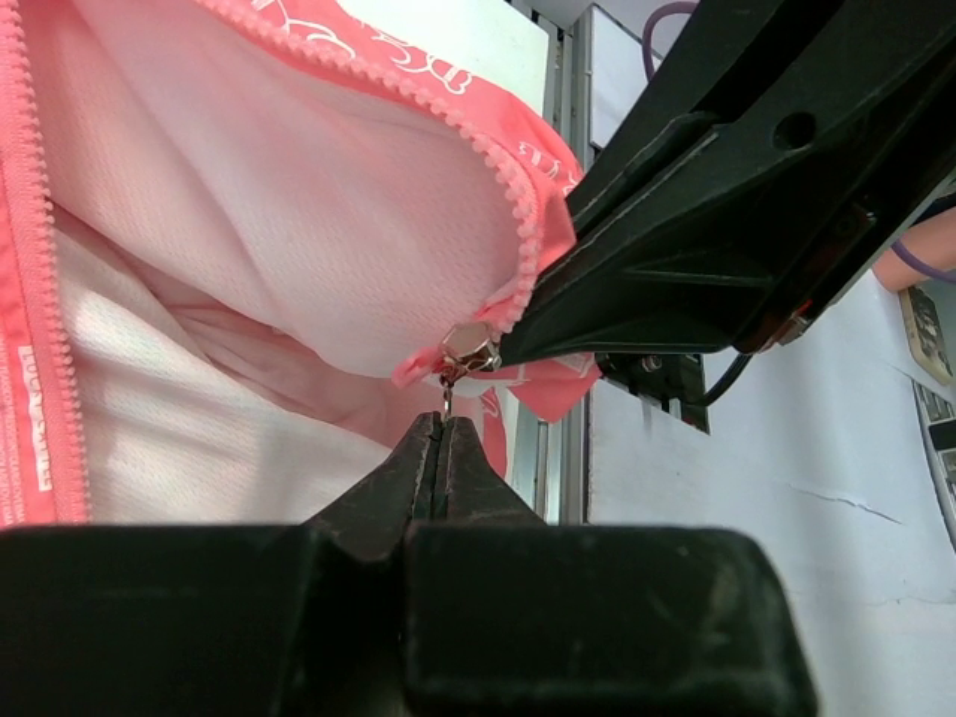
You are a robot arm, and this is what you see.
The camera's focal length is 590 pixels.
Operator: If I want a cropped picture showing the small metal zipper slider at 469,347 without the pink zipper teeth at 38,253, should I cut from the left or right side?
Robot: Left.
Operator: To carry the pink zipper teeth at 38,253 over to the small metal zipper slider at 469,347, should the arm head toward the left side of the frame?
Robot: No.
